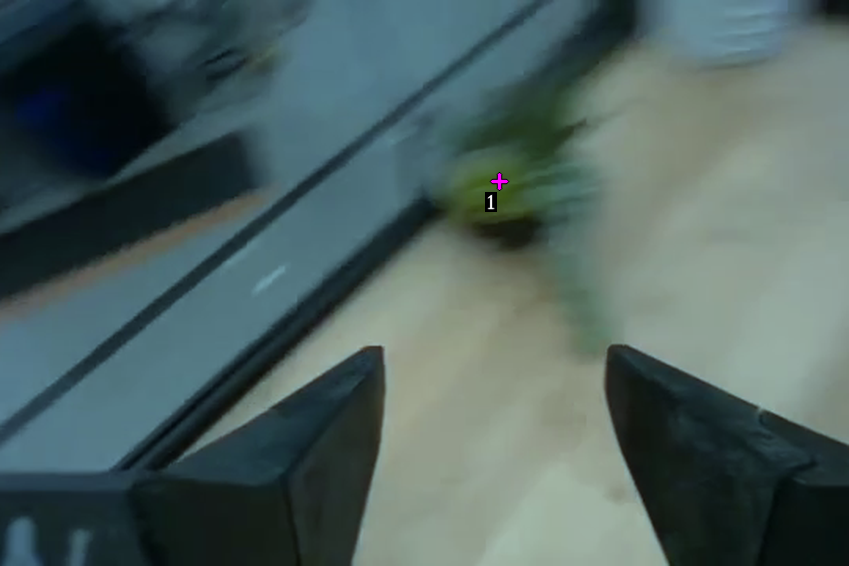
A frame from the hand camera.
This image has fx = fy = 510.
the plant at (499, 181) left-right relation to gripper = Right.
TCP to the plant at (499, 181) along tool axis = 26.4 centimeters.
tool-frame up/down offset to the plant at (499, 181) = Up by 0.4 centimeters.
